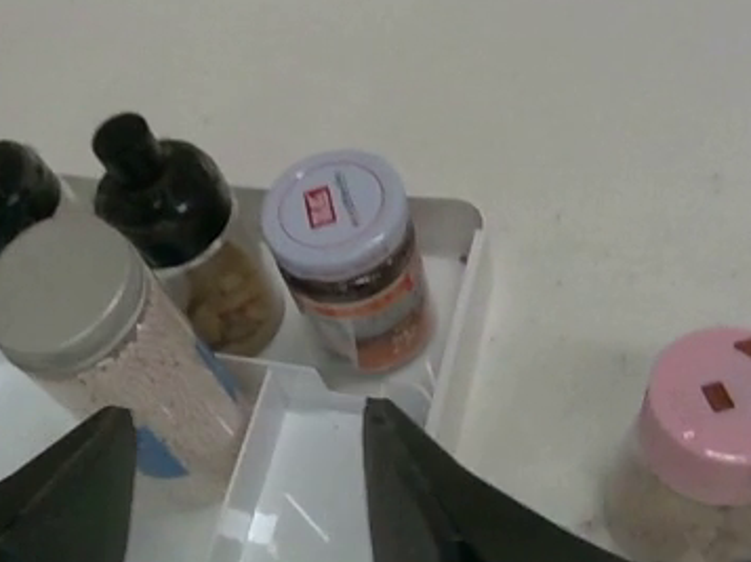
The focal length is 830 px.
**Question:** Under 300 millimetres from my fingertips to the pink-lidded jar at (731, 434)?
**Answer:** yes

